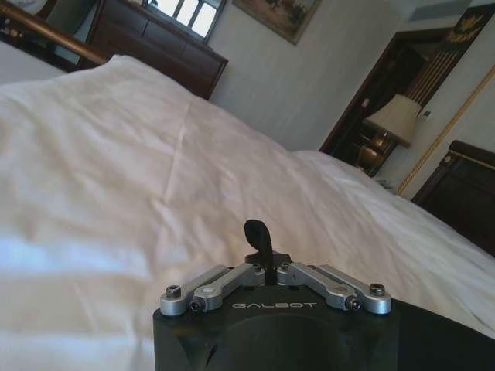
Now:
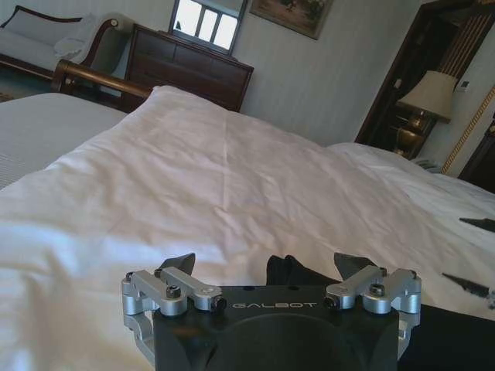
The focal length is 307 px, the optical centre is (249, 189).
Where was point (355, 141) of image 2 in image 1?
[319, 151]
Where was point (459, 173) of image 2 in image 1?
[412, 197]
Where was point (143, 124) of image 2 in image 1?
[85, 85]
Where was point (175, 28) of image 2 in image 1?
[151, 2]
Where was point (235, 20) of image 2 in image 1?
[215, 10]
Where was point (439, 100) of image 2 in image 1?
[403, 124]
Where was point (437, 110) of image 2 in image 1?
[400, 134]
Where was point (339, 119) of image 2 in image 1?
[306, 128]
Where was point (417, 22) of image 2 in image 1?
[391, 48]
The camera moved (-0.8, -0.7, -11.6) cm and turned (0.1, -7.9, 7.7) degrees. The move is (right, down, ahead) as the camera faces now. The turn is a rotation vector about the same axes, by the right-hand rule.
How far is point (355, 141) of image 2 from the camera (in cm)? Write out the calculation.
Same point in image 1: (319, 151)
Lens distortion: small
With the camera's turn undone = (319, 151) rotated by (-0.1, 7.9, -7.7) degrees = (359, 138)
Parallax in x = 359 − 355 = 4 px, too small to triangulate
Depth by eye ≈ 384.0 cm
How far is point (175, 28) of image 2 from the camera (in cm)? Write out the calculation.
Same point in image 1: (151, 2)
Lens distortion: small
With the camera's turn undone = (151, 2) rotated by (-0.1, 7.9, -7.7) degrees = (173, 21)
Parallax in y = 21 − 28 = -7 px, too small to triangulate
Depth by eye ≈ 315.5 cm
